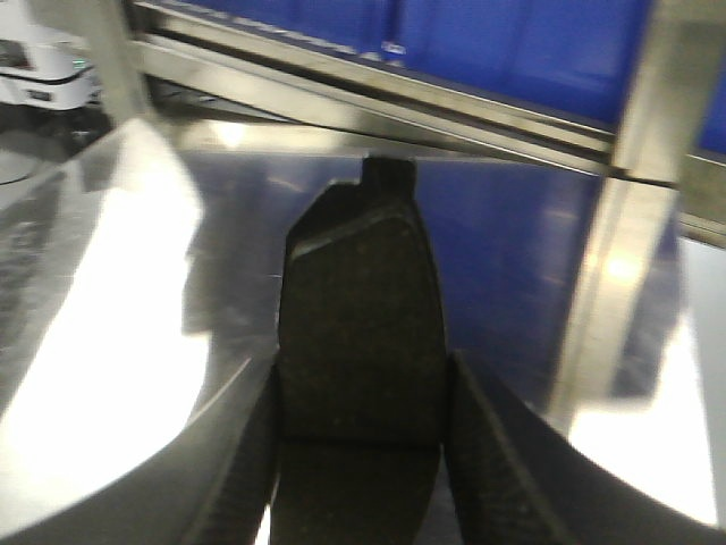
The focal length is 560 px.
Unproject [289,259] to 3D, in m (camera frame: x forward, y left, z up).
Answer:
(0.109, 0.014, -0.001)

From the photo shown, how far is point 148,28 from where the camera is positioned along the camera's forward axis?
695 mm

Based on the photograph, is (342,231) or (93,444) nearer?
(342,231)

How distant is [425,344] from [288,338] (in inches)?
1.08

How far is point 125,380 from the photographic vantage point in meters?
0.377

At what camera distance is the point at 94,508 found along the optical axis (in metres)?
0.065

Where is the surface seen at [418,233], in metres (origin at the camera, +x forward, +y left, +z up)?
(0.104, -0.010, 0.004)

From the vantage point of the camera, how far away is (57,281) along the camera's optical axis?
1.475 ft

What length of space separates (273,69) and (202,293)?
13.19 inches

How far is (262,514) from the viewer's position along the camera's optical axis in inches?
4.10

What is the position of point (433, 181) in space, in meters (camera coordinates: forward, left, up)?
(0.573, -0.073, 0.075)

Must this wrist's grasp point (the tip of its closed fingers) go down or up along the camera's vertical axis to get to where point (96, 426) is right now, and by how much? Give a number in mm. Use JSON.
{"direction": "down", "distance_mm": 77}

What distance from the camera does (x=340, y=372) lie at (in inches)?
4.46

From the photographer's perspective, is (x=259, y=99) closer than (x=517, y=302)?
No

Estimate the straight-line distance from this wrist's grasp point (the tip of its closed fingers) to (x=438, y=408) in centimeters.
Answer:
1.6

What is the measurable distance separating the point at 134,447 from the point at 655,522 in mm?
338

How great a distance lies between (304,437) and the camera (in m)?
0.114

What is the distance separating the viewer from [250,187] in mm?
557

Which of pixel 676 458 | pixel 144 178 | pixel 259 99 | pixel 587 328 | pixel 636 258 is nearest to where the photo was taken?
pixel 676 458

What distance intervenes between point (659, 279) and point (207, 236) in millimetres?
381

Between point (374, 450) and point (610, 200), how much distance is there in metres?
0.496

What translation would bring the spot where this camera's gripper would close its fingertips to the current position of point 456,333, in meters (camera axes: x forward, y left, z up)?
(0.293, -0.070, -0.028)

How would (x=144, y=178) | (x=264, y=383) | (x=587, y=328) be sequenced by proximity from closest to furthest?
(x=264, y=383) < (x=587, y=328) < (x=144, y=178)

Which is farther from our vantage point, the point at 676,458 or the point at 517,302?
the point at 517,302

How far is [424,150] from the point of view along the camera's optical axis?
24.70 inches

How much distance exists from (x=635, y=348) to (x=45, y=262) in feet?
1.521

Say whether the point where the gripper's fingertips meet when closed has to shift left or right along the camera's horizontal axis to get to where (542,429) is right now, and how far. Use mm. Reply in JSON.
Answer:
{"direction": "right", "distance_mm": 28}
